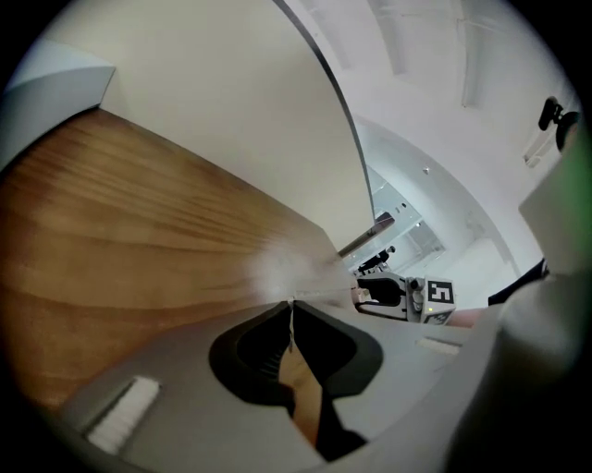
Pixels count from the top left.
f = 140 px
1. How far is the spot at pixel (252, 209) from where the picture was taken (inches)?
9.2
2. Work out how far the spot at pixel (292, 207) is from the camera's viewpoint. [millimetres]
413
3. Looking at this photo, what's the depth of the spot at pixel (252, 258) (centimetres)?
16.2
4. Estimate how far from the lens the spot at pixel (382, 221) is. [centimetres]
138.2
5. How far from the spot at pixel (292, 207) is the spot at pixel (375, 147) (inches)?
152.7
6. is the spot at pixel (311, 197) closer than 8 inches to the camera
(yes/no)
no
